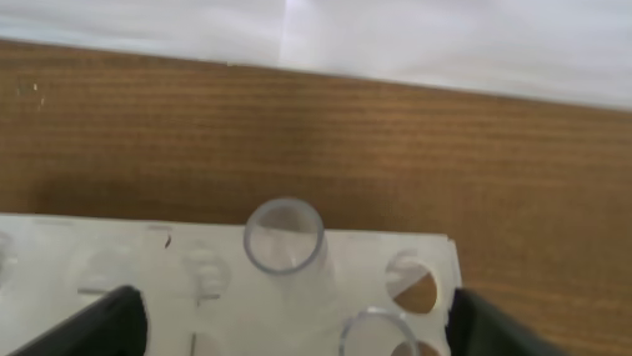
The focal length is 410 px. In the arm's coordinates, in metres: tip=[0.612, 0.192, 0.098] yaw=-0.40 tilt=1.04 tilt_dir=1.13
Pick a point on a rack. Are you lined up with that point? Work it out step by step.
Rack: at (46, 270)
Spot straight below the gripper: (290, 330)
Error right in the picture ~ -0.070 m
Error up in the picture ~ 0.012 m
Picture right, in the arm's axes = (cos(yaw), sin(yaw)) = (cos(-0.40), sin(-0.40)) = (0.921, -0.389)
Picture up, in the arm's axes = (-sin(yaw), cos(yaw)) = (0.389, 0.921)
Move = error right * picture right + error up * picture up = -0.070 * (0.921, -0.389) + 0.012 * (0.389, 0.921) = (-0.060, 0.038) m
Target = tip + move = (0.612, 0.192) + (-0.060, 0.038) = (0.552, 0.230) m
Length of the move = sqrt((-0.060)**2 + 0.038**2) = 0.071 m
Lined up (within 0.02 m)? 0.071 >= 0.02, so no
